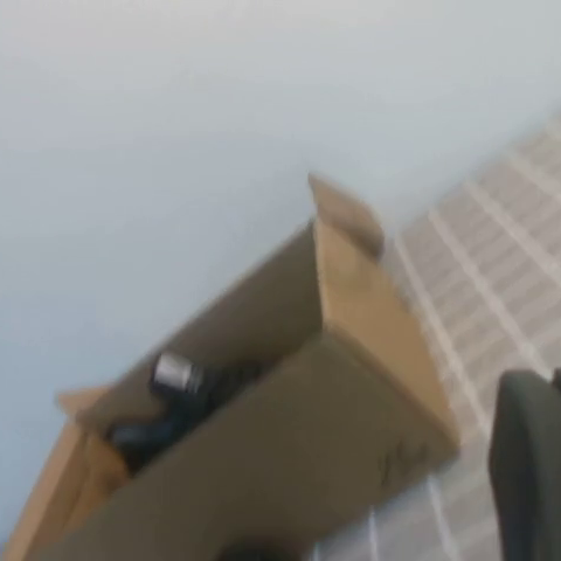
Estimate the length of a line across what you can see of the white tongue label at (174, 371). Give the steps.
True span ≈ 2.9 cm
Endpoints: (157, 366), (190, 376)
Span in the image = √((190 − 157)² + (376 − 366)²) = 34 px
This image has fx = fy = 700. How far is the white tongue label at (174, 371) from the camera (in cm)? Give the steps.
Depth = focal length × true span ÷ span in the image = 700 × 2.9 ÷ 34 = 59.7 cm
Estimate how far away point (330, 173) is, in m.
0.741
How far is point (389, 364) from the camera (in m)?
0.421
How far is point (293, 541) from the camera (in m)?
0.467
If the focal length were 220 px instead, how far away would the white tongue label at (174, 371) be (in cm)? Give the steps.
Depth = focal length × true span ÷ span in the image = 220 × 2.9 ÷ 34 = 18.8 cm
